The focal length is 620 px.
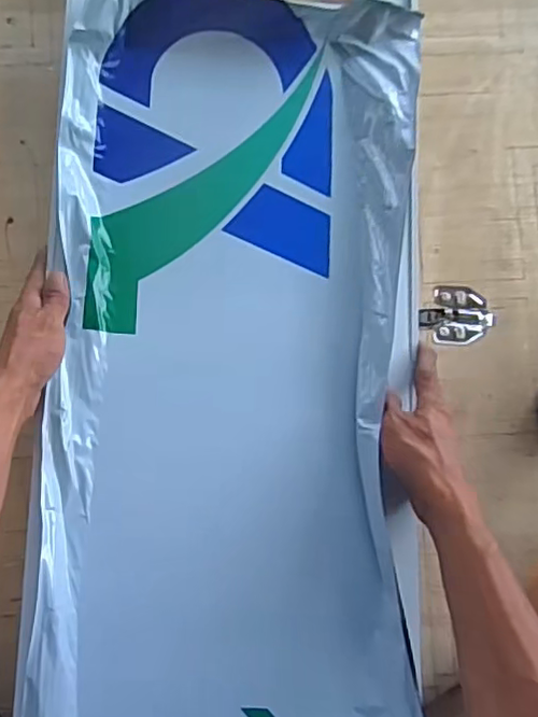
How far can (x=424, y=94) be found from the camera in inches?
27.40

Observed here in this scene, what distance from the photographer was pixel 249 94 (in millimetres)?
599

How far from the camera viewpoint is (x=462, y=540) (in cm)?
45.0

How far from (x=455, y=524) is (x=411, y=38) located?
0.436 m

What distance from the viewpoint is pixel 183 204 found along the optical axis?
1.843 feet

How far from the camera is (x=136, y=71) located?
1.871 feet

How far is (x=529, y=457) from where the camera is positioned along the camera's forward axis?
2.178 ft

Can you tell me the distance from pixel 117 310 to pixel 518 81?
1.578ft

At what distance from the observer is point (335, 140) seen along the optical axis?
2.002 ft

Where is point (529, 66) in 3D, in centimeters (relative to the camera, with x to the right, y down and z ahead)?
(24.5, -29.1, 73.2)

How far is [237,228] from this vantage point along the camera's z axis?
1.884 feet

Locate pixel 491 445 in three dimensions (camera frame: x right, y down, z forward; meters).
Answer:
(0.200, 0.090, 0.658)

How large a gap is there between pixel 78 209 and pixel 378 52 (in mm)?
312

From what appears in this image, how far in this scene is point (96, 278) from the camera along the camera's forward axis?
1.689 ft

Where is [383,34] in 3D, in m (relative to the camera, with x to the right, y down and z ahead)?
(0.089, -0.289, 0.628)
